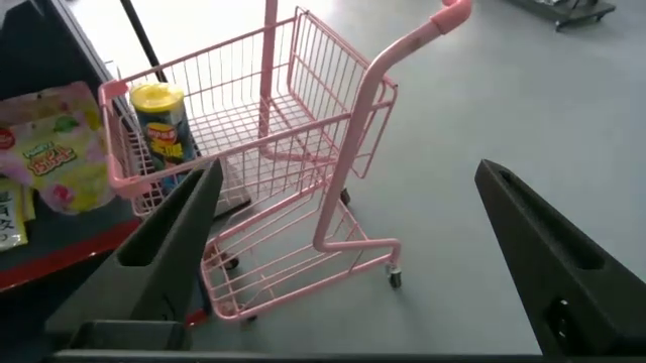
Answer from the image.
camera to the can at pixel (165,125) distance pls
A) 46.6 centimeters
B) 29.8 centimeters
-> A) 46.6 centimeters
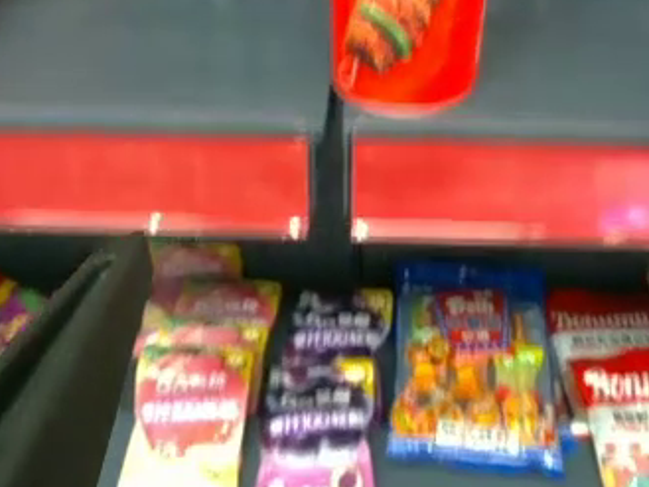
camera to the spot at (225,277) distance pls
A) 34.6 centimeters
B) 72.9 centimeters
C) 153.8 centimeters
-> B) 72.9 centimeters
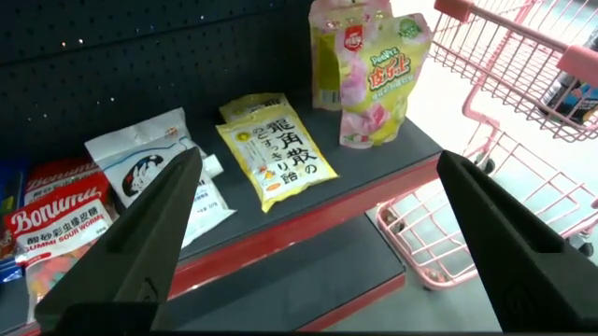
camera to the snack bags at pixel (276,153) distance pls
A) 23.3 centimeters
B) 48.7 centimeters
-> B) 48.7 centimeters
